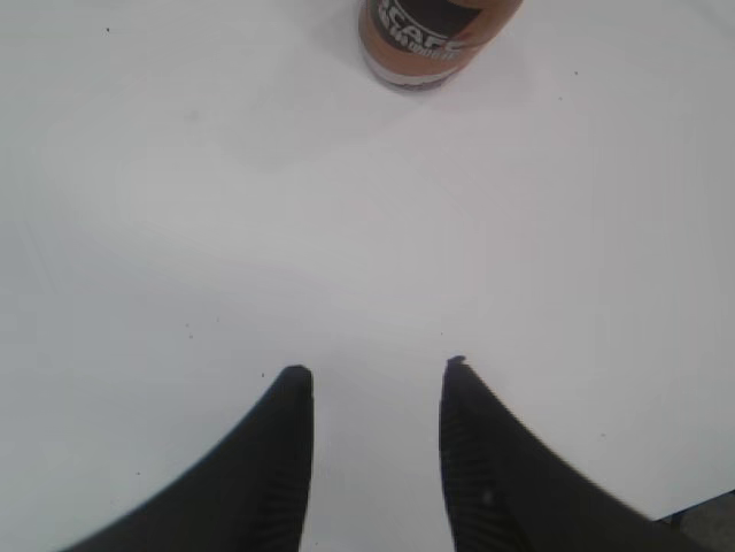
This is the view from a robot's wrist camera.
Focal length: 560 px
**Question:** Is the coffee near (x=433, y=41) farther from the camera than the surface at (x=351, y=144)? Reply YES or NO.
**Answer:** NO.

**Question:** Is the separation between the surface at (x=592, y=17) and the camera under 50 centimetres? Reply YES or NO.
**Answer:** YES.

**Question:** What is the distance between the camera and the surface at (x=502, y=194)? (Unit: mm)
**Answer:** 285 millimetres.

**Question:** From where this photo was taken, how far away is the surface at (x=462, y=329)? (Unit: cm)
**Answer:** 28.0 centimetres.

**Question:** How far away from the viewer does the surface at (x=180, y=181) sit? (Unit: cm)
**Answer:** 25.8 centimetres.

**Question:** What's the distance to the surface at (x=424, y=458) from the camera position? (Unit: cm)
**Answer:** 27.7 centimetres.

